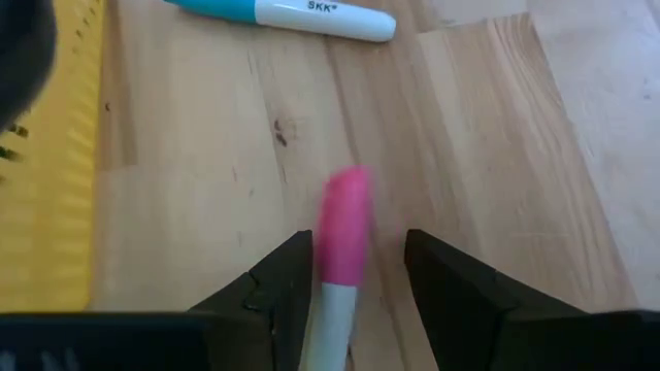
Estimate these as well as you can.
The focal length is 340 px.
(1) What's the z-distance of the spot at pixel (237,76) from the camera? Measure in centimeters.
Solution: Close to 12.4 cm.
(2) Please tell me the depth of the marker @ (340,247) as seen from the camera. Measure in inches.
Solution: 4.2 in from the camera.
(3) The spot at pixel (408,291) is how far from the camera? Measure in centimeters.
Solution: Approximately 10.7 cm.
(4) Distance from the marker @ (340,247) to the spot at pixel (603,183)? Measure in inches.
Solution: Roughly 3.6 in.
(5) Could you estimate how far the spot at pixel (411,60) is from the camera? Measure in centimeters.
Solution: Roughly 12.2 cm from the viewpoint.
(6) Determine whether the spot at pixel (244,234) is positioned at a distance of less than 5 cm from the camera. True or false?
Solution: False.
